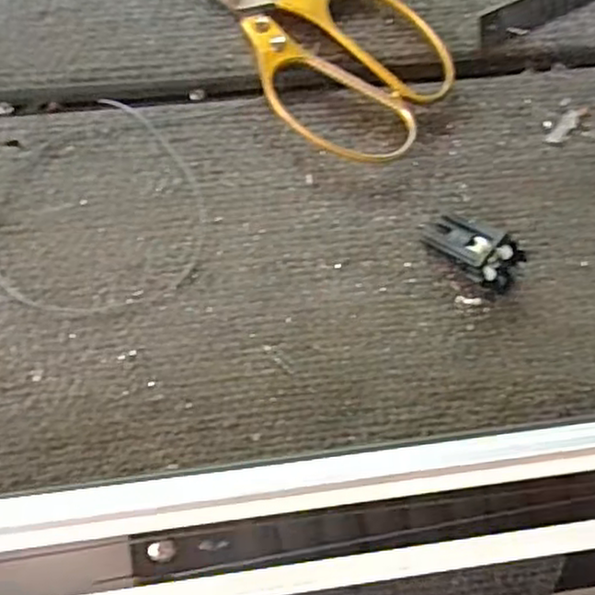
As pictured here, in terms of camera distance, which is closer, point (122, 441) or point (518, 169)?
point (122, 441)

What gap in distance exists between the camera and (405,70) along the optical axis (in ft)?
1.165

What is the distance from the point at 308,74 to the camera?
1.152 feet

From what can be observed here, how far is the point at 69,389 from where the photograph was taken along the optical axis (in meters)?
0.316

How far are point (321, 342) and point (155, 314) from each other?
7.9 cm

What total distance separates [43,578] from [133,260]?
0.140 m

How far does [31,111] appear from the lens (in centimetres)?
33.4

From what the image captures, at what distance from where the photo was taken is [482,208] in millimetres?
351

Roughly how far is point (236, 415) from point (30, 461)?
93mm

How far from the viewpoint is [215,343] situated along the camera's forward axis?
0.327 m

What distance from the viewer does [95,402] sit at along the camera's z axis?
12.47 inches

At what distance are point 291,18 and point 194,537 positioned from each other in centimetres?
24.7

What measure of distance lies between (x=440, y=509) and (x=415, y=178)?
0.166 metres

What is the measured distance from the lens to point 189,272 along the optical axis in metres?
0.330

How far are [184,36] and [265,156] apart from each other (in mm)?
71

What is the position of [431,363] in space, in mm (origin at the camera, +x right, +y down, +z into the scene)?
(64, 32, 340)

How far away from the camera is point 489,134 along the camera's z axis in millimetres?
357

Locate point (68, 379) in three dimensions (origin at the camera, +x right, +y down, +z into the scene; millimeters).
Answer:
(-104, 37, 317)

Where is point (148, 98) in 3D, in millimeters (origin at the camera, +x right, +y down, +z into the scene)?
(-73, -97, 340)

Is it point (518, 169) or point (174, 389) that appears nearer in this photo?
point (174, 389)

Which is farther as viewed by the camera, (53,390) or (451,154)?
(451,154)
